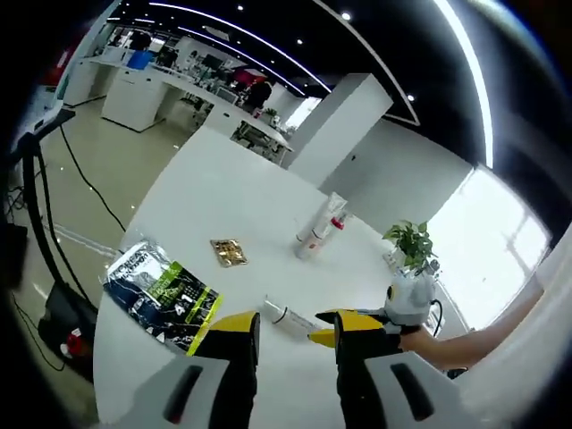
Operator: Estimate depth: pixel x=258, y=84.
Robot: Approx. 3.377 meters.
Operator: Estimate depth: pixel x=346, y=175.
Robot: Approx. 3.567 meters.
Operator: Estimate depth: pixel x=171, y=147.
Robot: Approx. 1.864 meters.
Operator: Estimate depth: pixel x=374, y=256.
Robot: Approx. 1.012 meters.
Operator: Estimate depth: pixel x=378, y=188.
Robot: Approx. 2.973 meters.
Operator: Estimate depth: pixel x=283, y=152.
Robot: Approx. 2.639 meters.
